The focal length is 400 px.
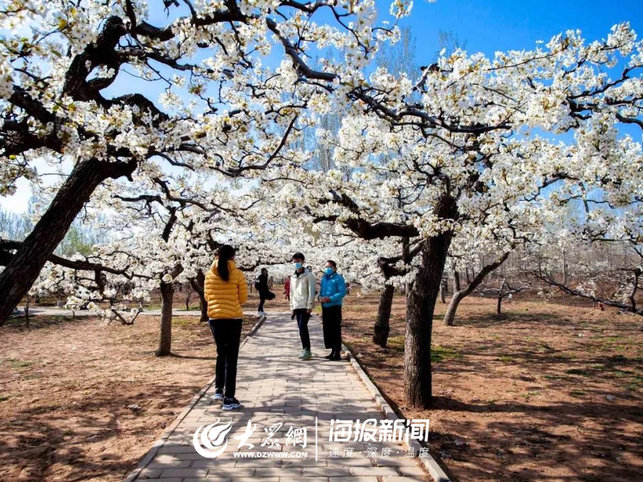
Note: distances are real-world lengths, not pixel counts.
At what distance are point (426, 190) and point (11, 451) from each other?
820cm

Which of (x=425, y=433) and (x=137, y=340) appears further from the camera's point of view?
(x=137, y=340)

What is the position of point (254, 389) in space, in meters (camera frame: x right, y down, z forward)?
(-1.03, 2.27, 6.11)

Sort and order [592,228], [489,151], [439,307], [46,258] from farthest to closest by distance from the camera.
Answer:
[439,307] → [592,228] → [489,151] → [46,258]

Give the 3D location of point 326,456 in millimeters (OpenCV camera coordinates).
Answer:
(51, 2075, 3853)

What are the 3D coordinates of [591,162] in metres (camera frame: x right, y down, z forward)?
(3.78, -1.10, 5.67)

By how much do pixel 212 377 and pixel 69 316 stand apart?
16.7 m

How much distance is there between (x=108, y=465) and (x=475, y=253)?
53.4ft

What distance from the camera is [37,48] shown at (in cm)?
266

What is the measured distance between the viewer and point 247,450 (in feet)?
12.9

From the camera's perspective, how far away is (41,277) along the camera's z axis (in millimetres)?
11792

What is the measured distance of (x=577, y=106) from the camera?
507 cm

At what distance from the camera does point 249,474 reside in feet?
11.4

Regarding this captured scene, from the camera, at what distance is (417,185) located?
8.09m

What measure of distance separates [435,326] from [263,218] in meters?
8.92

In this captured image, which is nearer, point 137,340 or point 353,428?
point 353,428

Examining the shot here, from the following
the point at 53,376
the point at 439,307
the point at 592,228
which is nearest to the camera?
the point at 592,228

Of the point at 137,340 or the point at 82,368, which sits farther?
the point at 137,340

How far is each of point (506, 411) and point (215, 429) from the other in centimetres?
432

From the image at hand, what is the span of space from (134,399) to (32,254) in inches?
135

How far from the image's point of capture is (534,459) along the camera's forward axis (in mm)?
4508

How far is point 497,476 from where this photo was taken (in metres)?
4.11

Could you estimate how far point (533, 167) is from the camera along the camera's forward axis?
5665 mm
